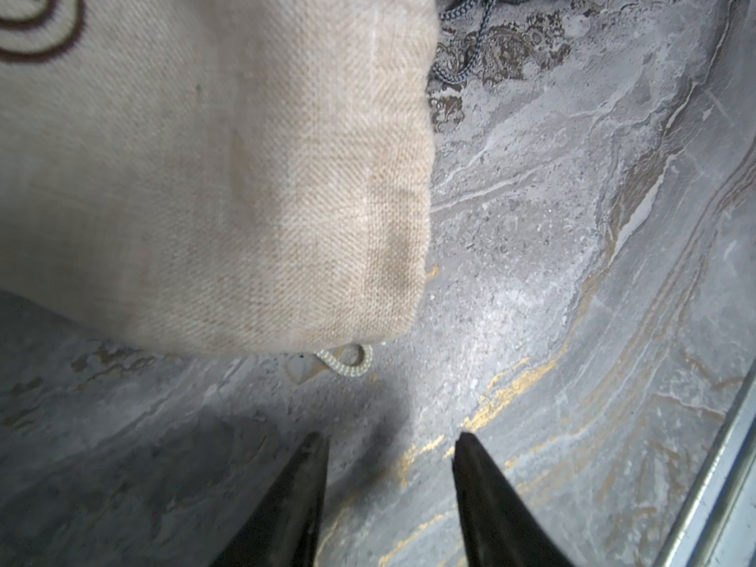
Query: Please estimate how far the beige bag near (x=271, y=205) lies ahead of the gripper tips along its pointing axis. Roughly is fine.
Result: ~1 centimetre
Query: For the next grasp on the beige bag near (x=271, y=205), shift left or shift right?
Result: Left
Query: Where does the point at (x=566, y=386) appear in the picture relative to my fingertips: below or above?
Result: Above
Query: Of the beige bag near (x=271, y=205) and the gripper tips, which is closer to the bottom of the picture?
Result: The gripper tips
